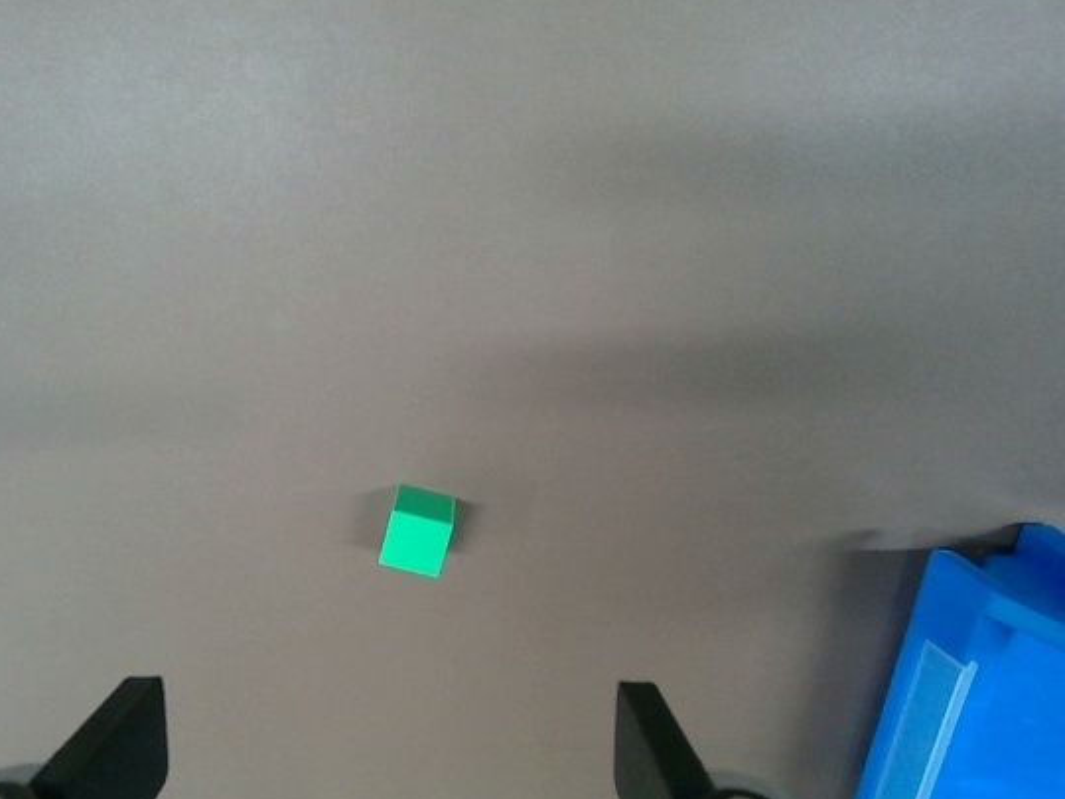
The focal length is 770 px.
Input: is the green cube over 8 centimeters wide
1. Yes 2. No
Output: 2.
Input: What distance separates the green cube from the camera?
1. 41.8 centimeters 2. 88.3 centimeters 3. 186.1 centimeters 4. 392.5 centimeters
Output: 1.
